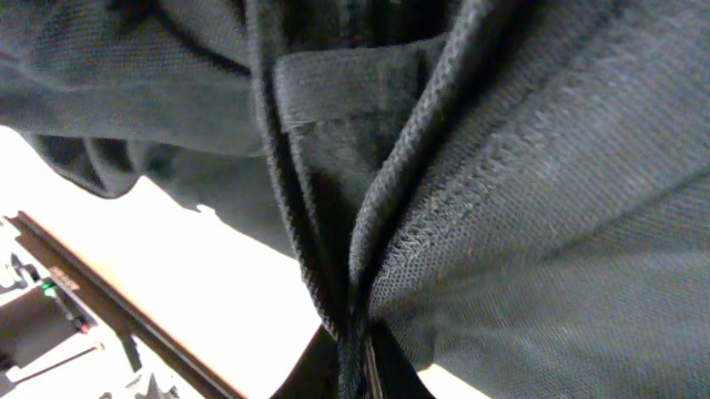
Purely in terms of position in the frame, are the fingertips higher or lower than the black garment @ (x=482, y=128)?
Lower.
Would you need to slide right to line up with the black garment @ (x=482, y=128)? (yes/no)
Yes.
